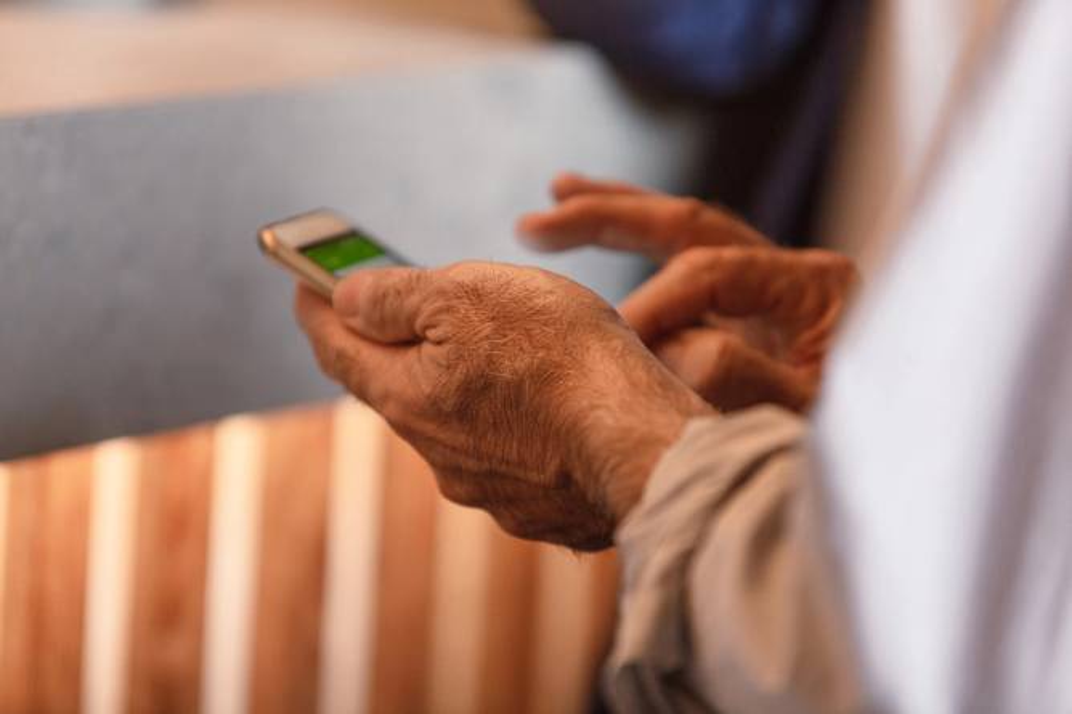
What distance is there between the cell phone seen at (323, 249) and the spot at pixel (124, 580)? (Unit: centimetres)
33.8 centimetres.
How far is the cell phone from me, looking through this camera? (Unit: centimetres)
84.5 centimetres.
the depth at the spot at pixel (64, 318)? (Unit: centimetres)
88.0 centimetres.
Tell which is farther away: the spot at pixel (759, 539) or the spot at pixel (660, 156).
The spot at pixel (660, 156).
